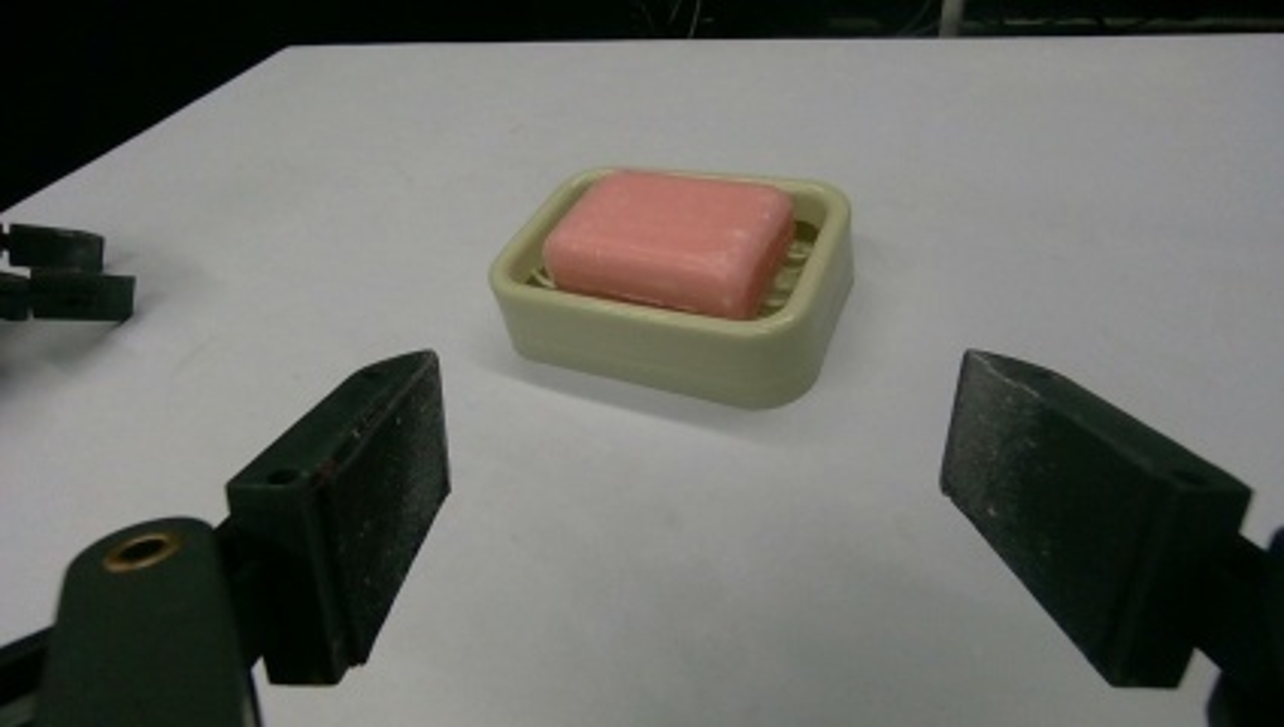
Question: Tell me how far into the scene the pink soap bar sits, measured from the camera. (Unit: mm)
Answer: It's roughly 216 mm from the lens.

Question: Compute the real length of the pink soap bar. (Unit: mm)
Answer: Somewhere around 78 mm.

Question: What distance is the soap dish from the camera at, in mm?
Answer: Approximately 205 mm.

